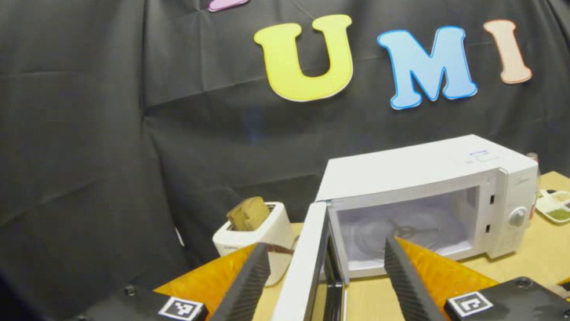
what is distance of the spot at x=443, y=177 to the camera ~14.9 in
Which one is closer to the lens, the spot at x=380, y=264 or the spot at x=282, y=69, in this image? the spot at x=380, y=264
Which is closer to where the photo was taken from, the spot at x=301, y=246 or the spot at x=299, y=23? the spot at x=301, y=246
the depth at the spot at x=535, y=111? ~24.2 in
